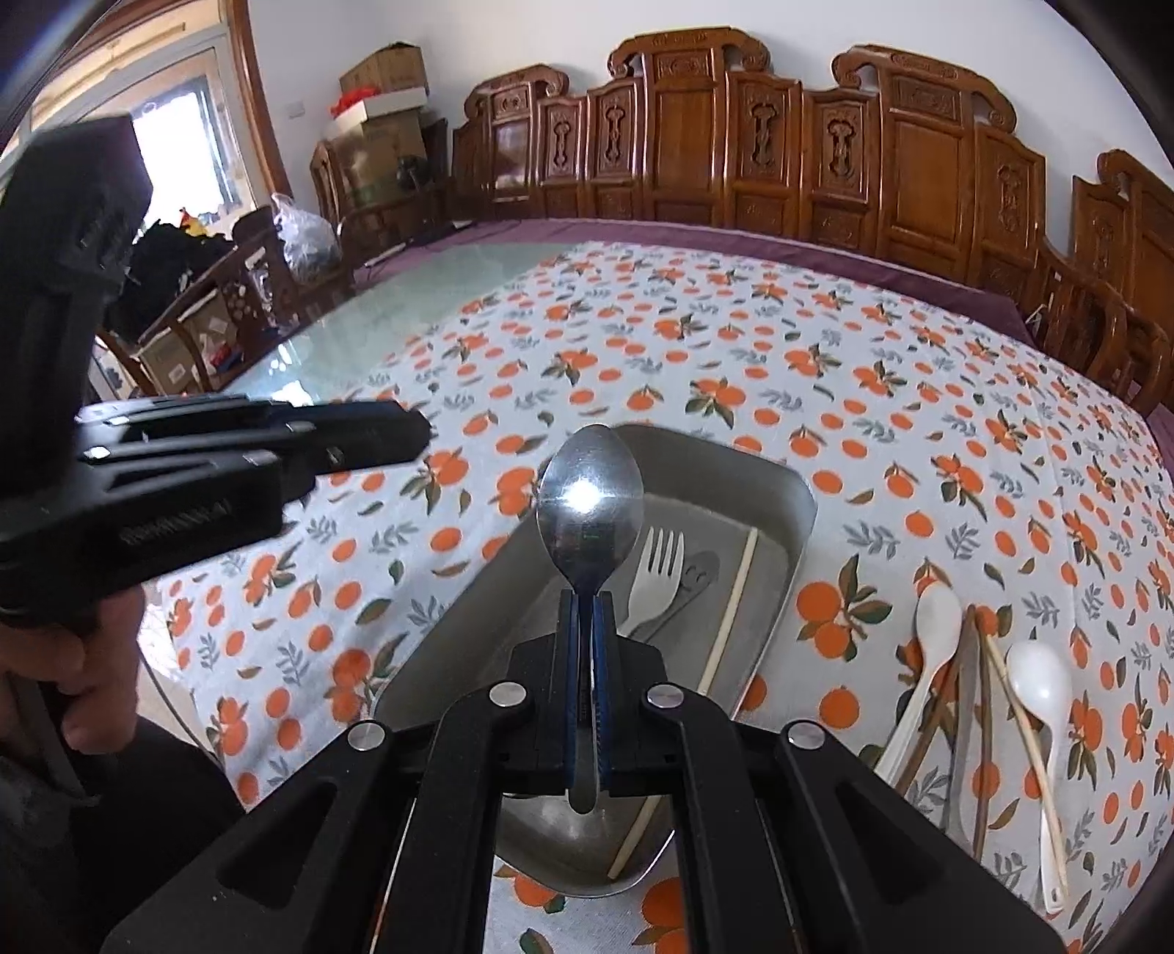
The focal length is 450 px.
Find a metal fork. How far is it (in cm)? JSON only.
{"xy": [656, 566], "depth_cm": 23.0}
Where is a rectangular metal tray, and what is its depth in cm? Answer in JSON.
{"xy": [798, 499], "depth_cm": 20.7}
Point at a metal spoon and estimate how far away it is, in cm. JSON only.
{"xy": [589, 499], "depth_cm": 12.5}
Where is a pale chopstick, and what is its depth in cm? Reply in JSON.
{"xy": [732, 607], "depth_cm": 21.5}
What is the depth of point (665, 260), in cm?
59.1
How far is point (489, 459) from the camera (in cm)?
33.0
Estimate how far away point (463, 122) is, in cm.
137.3
